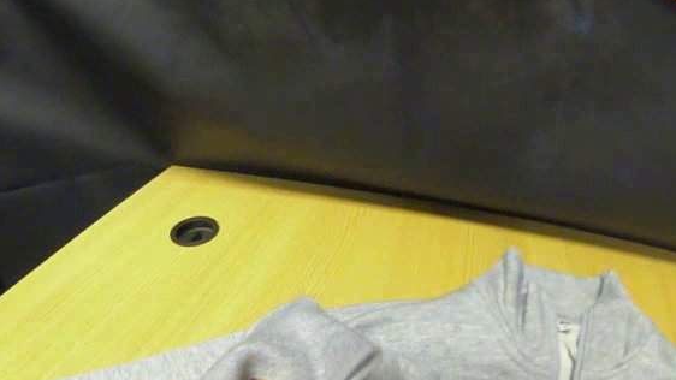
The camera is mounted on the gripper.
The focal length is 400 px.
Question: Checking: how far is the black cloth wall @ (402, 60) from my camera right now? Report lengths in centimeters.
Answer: About 34.3 cm

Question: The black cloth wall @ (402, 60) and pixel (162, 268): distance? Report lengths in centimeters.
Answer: About 30.9 cm

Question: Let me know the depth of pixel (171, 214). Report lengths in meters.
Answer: About 0.381 m

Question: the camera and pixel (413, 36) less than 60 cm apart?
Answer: Yes

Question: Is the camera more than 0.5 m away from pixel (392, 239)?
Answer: No

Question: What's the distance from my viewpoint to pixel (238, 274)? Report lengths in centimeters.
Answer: About 30.5 cm

